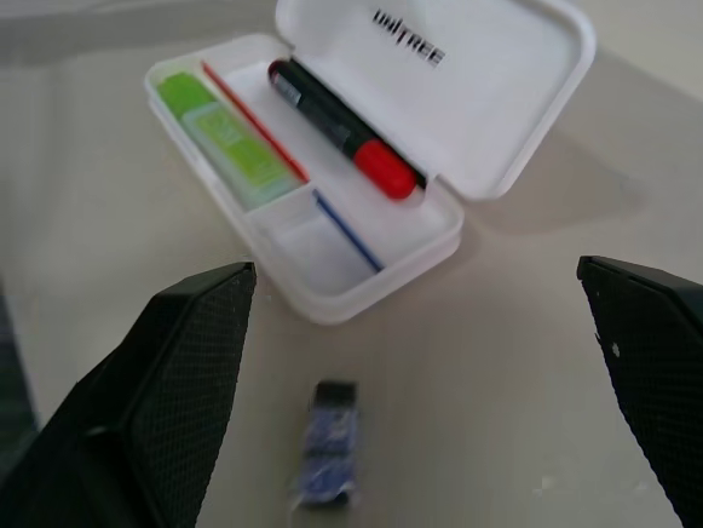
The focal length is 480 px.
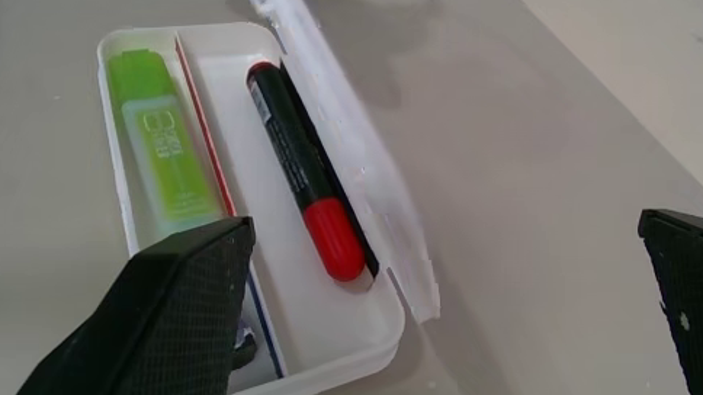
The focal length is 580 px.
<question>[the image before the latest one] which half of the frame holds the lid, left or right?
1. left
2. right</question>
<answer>2</answer>
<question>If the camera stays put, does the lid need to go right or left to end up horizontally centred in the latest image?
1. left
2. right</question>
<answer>2</answer>
